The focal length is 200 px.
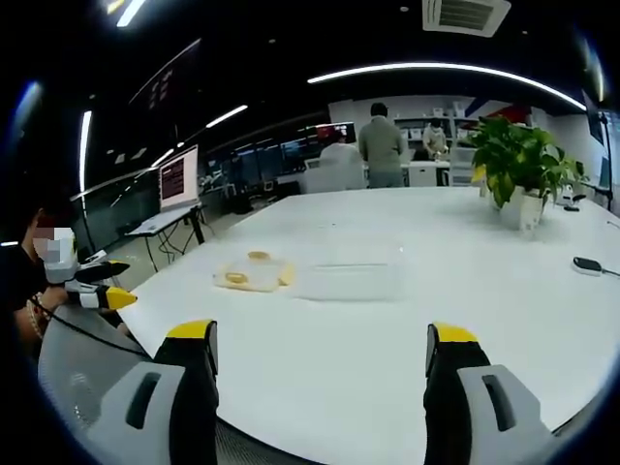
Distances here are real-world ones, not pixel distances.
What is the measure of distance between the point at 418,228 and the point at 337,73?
14.824ft

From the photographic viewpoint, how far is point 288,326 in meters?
0.275

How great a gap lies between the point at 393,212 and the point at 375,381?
606 mm

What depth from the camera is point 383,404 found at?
14.2cm

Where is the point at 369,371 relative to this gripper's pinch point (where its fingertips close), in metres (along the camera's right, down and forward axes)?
(0.046, 0.095, 0.058)

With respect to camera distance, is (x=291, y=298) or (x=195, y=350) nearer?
(x=195, y=350)

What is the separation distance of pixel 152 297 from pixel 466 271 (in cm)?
70.9

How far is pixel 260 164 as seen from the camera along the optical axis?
17.053ft

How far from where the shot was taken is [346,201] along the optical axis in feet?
3.093

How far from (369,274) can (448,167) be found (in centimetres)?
288.6

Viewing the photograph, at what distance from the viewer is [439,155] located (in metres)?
3.301

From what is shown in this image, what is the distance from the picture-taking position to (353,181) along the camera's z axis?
1.534 metres

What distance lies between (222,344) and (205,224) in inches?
192.33

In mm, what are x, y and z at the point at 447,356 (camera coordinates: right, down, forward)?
(56, 52, 64)

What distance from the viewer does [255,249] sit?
57.6 centimetres

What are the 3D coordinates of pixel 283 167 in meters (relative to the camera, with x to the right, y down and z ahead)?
(-0.911, -1.818, 5.196)

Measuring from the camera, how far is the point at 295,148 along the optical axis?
16.593ft

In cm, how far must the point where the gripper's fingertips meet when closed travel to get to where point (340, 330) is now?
14.8

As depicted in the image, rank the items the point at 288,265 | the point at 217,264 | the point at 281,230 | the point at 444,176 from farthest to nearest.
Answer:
the point at 444,176, the point at 281,230, the point at 217,264, the point at 288,265

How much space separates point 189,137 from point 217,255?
600.5 centimetres

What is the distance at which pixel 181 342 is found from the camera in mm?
74

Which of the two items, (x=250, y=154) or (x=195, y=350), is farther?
(x=250, y=154)

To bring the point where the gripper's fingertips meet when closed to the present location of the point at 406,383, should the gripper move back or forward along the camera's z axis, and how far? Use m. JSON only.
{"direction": "forward", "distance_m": 0.030}

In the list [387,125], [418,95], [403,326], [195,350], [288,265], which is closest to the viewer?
[195,350]

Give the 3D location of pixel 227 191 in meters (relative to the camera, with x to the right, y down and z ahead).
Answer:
(-2.498, -1.219, 5.189)

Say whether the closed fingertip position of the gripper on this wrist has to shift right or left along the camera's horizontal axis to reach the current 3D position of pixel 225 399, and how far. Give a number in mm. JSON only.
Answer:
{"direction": "left", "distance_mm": 117}
